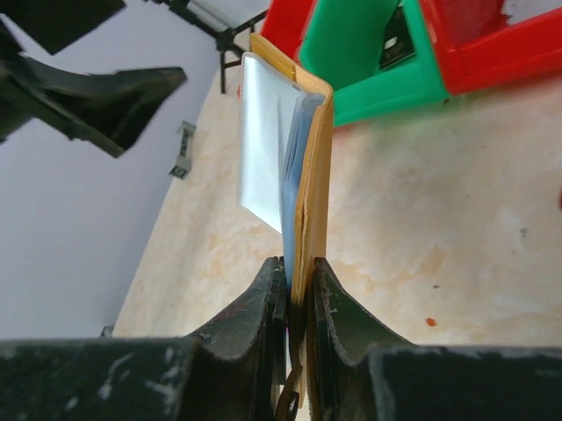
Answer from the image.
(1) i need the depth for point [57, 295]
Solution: 770 mm
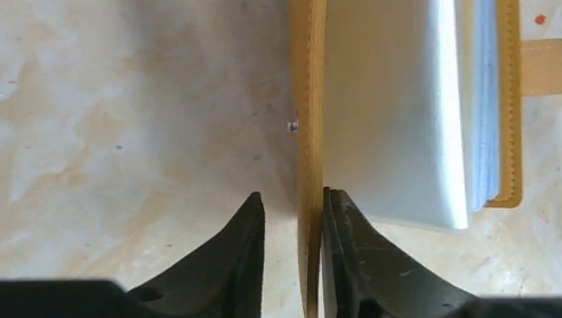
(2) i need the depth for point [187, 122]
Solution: 178 mm
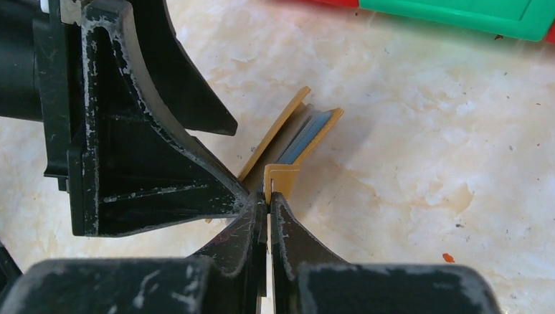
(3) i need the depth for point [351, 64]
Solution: 258 mm
